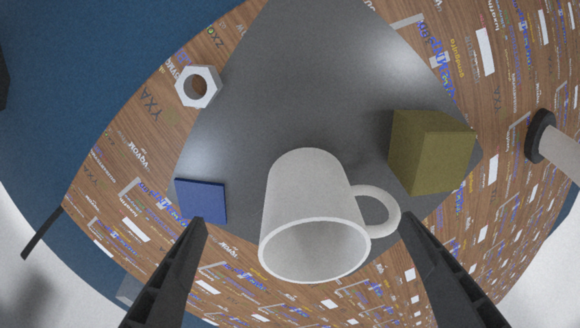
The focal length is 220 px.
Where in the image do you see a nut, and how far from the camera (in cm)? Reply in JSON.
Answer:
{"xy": [188, 89], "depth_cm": 15.6}

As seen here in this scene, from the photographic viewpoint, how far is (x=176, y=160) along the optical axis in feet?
0.65

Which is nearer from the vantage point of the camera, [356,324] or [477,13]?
[477,13]

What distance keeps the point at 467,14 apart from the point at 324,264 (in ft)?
0.89

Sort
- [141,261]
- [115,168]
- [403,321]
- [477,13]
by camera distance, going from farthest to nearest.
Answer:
[403,321] > [141,261] > [115,168] > [477,13]

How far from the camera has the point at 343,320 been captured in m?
0.42

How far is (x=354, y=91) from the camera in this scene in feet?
0.55

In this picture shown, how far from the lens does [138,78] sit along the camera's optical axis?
0.77 meters

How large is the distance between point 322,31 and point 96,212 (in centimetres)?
39.5

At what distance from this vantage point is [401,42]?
0.14m

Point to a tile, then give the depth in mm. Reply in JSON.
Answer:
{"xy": [202, 200], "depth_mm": 217}

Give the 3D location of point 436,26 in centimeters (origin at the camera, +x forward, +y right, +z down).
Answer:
(13.3, 12.9, -12.1)

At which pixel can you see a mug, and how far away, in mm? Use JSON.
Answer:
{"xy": [314, 198], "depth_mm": 130}

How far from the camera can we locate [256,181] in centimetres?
21.1

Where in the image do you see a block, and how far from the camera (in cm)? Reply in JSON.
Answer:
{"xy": [429, 151], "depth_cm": 13.2}

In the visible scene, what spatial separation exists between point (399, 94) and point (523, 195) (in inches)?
15.13

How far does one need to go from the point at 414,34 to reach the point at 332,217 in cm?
16.4

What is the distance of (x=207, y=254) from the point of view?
0.902 ft

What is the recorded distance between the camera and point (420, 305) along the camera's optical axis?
1.391 feet

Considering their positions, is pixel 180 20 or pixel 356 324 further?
pixel 180 20

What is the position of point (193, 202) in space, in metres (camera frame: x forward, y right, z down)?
(0.219, -0.106, 0.042)
